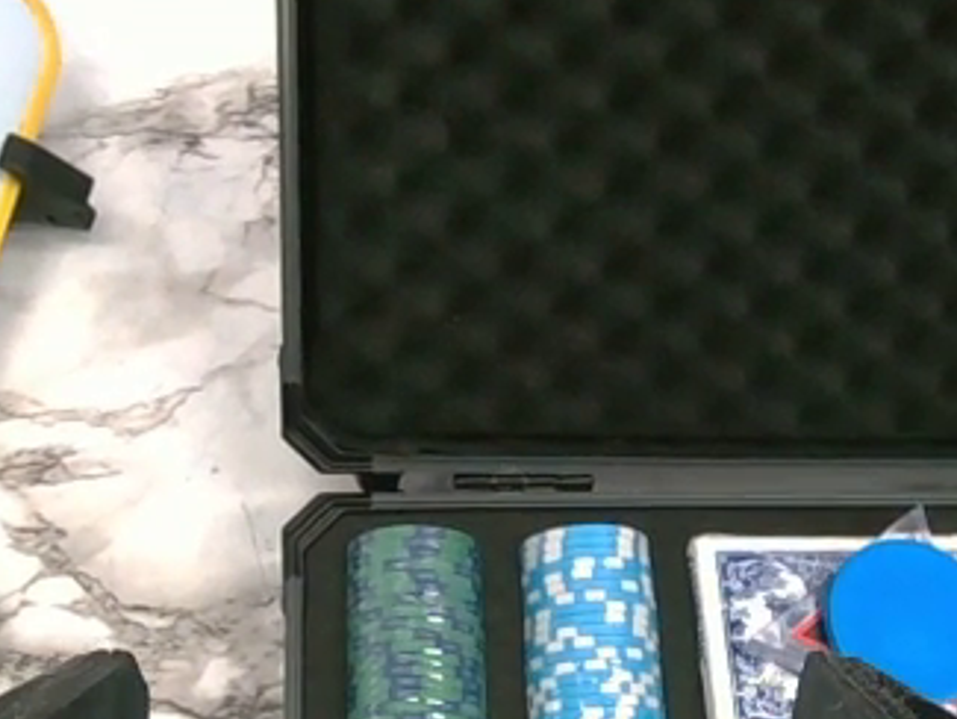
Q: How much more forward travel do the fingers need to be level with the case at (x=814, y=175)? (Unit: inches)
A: roughly 9.4 in
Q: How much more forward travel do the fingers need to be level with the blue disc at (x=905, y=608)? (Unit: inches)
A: roughly 4.5 in
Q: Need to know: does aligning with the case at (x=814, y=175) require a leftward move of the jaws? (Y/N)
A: N
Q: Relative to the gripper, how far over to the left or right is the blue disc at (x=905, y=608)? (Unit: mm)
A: 118 mm to the right
